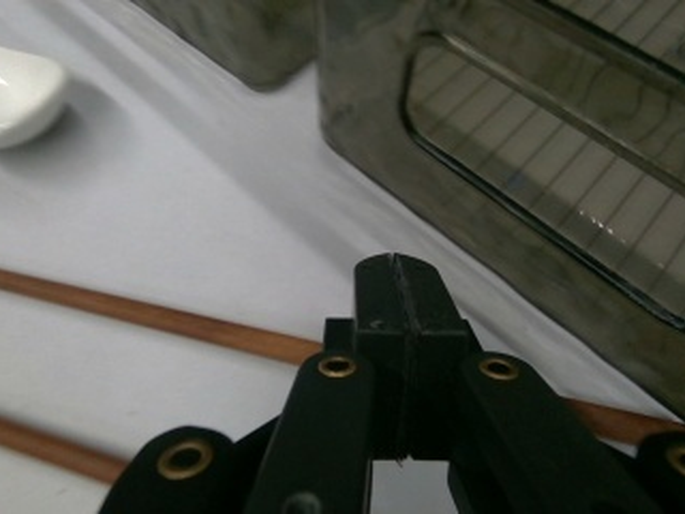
Of pixel <300, 142> and pixel <277, 273>, the one farther from the camera is pixel <300, 142>.
The camera is separated from pixel <356, 112> by 13.1 cm.
Measured point to point, pixel <330, 262> and pixel <508, 118> are 8.3 cm apart.
Between pixel <219, 322> and pixel <508, 118>, the one more in the foreground is pixel <219, 322>.
The segment joining pixel <277, 273> and pixel <61, 350> has a length of 6.3 cm.
Pixel <219, 322> and pixel <356, 112> sit about 7.0 cm from each other.
